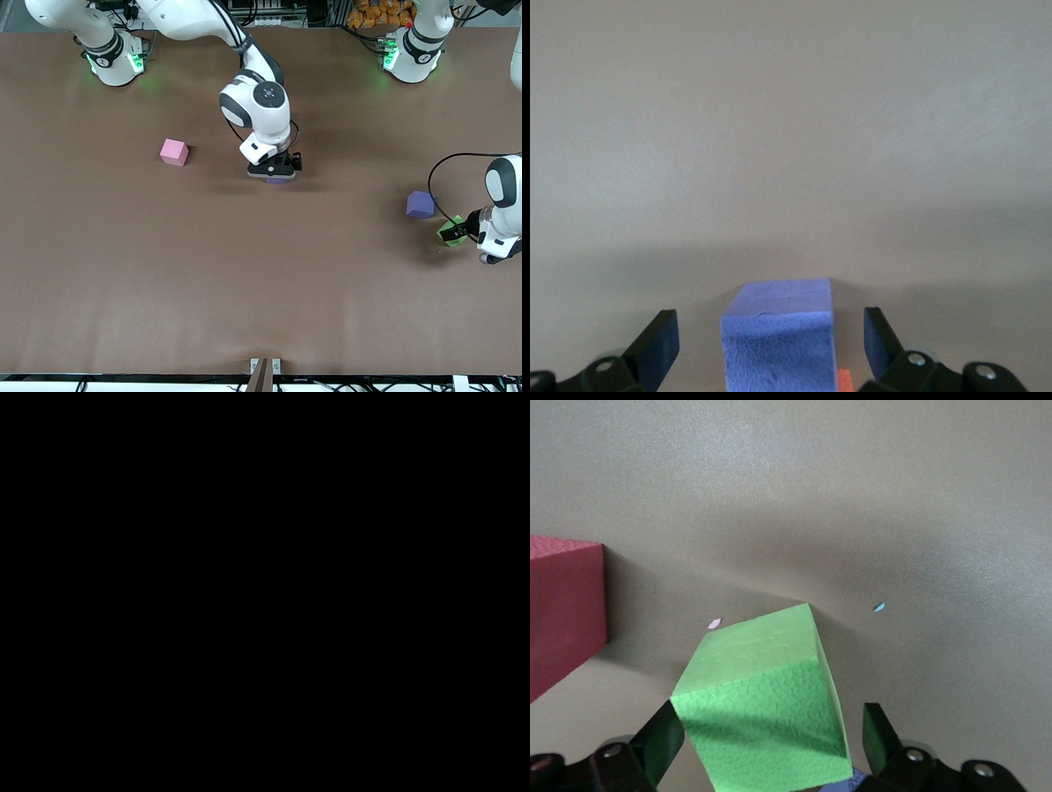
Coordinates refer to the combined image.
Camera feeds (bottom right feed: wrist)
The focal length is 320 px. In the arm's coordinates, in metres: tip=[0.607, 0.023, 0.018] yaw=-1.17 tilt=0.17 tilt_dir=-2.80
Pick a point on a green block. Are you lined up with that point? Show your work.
Green block: pixel (762, 706)
Going straight down, the gripper lands at: (773, 719)
Error right in the picture ~ -0.001 m
Error up in the picture ~ 0.032 m
Picture right, in the arm's axes = (cos(yaw), sin(yaw)) = (cos(-1.17), sin(-1.17)) = (0.390, -0.921)
Picture up, in the arm's axes = (-sin(yaw), cos(yaw)) = (0.921, 0.390)
Move = error right * picture right + error up * picture up = -0.001 * (0.390, -0.921) + 0.032 * (0.921, 0.390) = (0.029, 0.013) m
Target = tip + move = (0.607, 0.023) + (0.029, 0.013) = (0.636, 0.036) m
Distance to move = sqrt(0.029**2 + 0.013**2) = 0.032 m
Lined up (within 0.02 m)? 0.032 >= 0.02, so no
